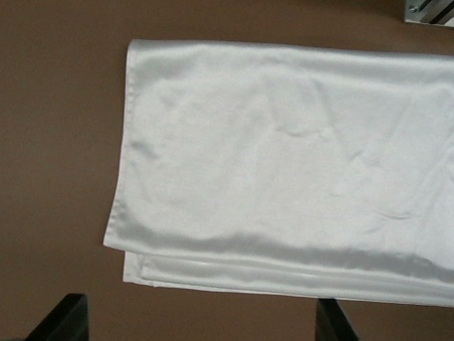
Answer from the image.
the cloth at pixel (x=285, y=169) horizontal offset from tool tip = 9.5 centimeters right
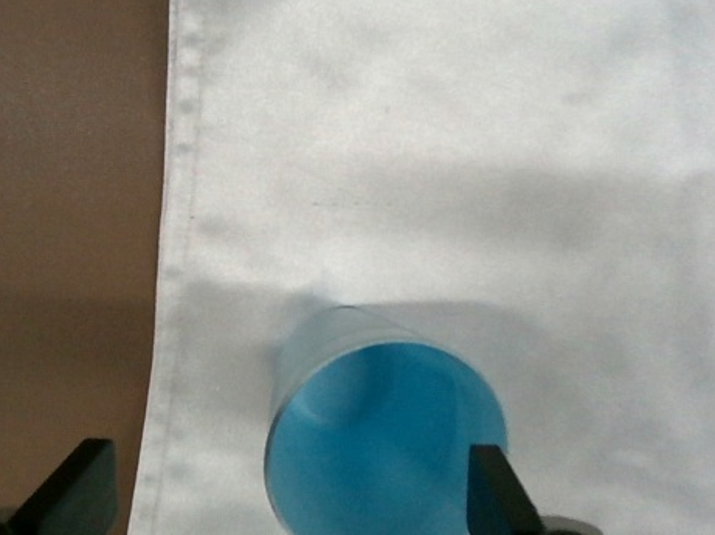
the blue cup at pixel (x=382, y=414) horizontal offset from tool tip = 3.3 centimeters right
